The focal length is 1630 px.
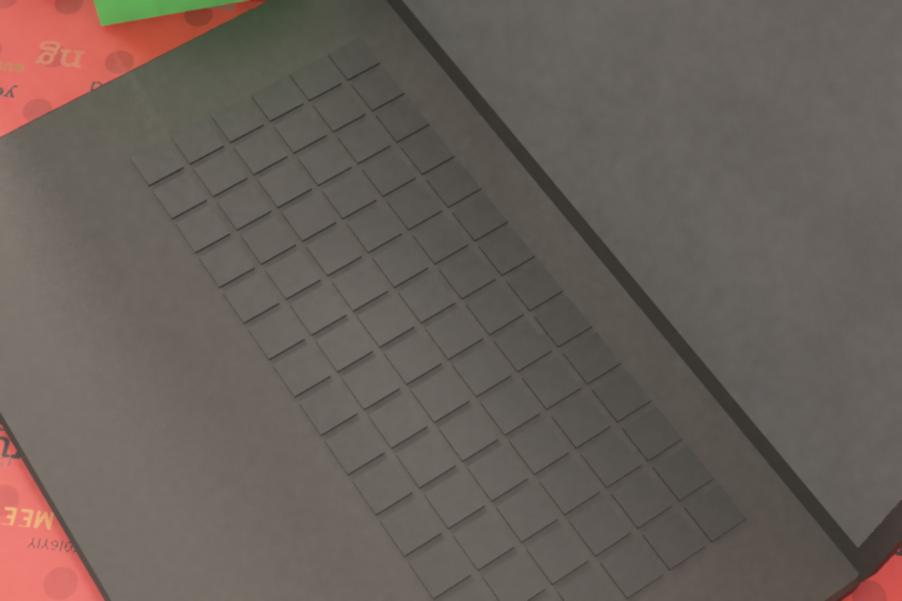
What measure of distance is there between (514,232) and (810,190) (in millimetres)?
145

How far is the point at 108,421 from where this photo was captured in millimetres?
610

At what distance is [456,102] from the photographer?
26.79 inches

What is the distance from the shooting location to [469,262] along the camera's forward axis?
2.107ft

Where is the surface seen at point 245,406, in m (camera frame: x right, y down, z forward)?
(-0.077, 0.040, 0.613)

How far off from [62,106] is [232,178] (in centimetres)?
8.2

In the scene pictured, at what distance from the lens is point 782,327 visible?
1.873 feet

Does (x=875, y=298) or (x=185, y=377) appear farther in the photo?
(x=185, y=377)

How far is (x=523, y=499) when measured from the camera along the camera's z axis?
1.949ft

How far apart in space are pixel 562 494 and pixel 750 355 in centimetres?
8.5

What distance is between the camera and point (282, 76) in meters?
0.69

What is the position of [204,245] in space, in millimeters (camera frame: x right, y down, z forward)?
(-98, -22, 646)

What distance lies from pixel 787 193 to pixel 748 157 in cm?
2.0

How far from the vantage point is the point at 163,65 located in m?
0.69

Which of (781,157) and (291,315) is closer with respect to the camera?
(781,157)

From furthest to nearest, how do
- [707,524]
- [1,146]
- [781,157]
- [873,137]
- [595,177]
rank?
1. [1,146]
2. [595,177]
3. [707,524]
4. [781,157]
5. [873,137]

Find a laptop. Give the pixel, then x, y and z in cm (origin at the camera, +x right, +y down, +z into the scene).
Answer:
[470,304], at (0.7, 0.2, 63.3)

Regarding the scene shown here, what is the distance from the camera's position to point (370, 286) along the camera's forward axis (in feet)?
2.09
